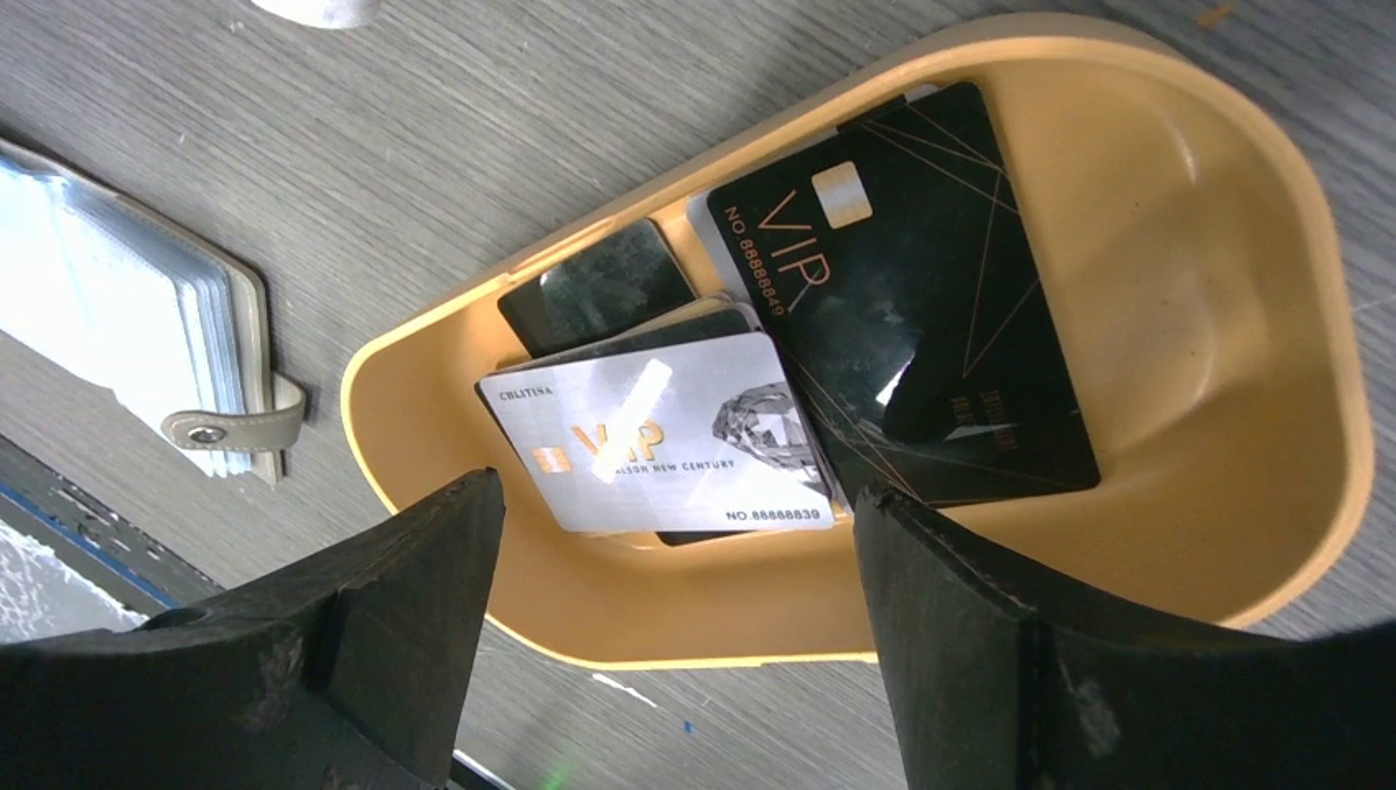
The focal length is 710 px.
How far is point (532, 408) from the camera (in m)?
0.182
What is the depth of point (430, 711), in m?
0.110
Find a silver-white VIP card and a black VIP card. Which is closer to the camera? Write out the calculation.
Silver-white VIP card: pixel (651, 441), depth ≈ 17.4 cm
Black VIP card: pixel (937, 329), depth ≈ 14.0 cm
Compare the depths: 14.0 < 17.4
Closer: black VIP card
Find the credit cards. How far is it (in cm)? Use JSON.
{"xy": [749, 356], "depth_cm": 15.1}
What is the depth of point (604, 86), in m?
0.145
